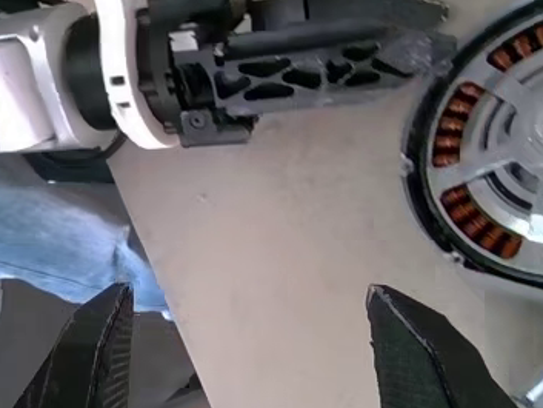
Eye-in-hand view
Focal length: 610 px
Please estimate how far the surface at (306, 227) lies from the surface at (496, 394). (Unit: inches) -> 6.7in
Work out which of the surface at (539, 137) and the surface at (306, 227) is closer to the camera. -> the surface at (539, 137)
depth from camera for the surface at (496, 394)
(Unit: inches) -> 2.9in
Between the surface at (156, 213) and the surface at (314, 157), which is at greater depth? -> the surface at (156, 213)
